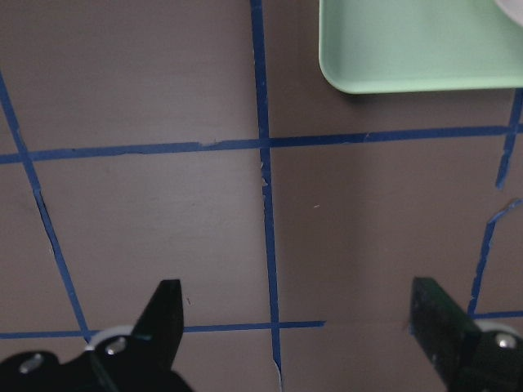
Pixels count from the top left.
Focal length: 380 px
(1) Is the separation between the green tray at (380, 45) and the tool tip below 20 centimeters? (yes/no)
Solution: No
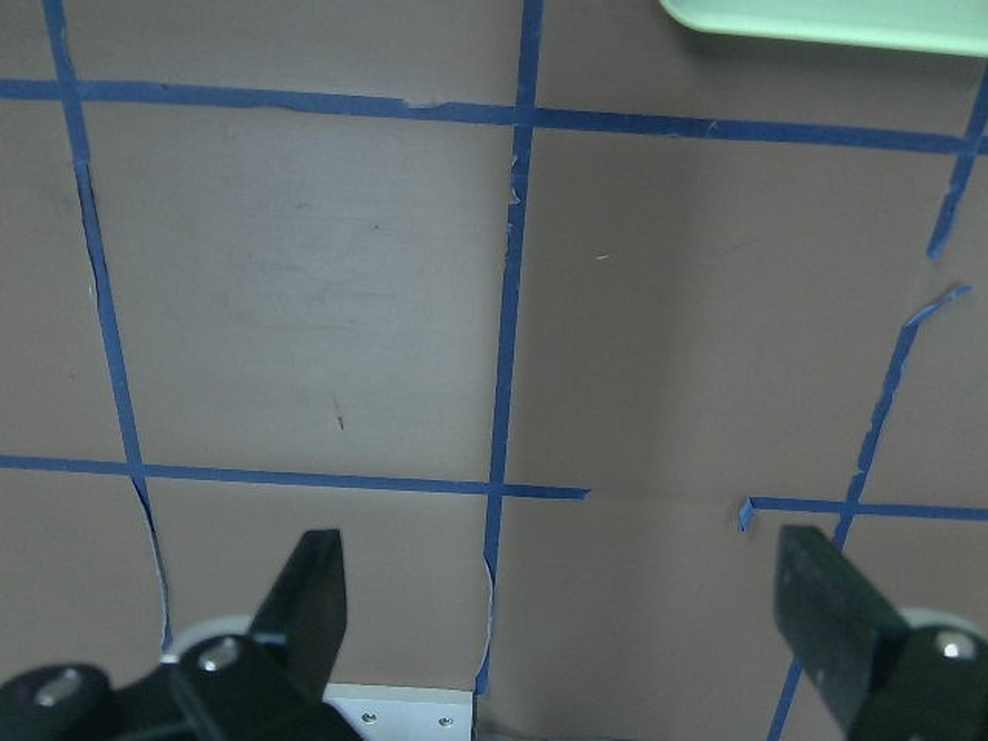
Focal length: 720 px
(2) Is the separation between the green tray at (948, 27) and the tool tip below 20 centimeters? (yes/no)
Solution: No
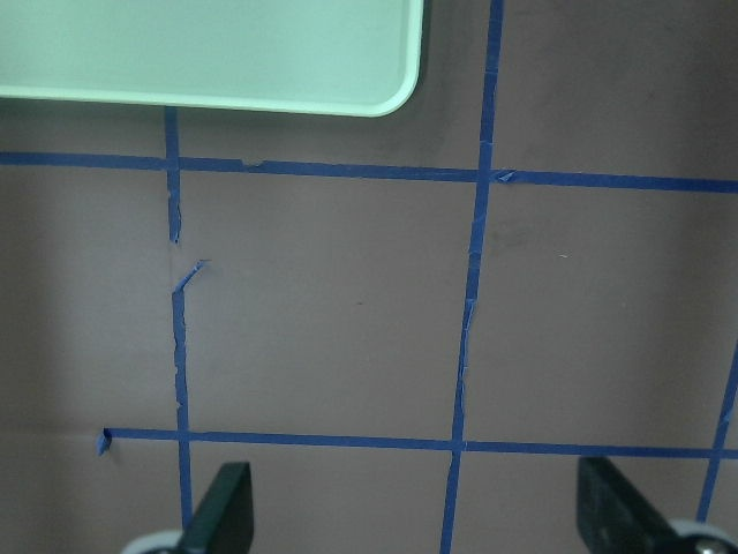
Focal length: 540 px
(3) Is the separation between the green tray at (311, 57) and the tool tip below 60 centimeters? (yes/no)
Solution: Yes
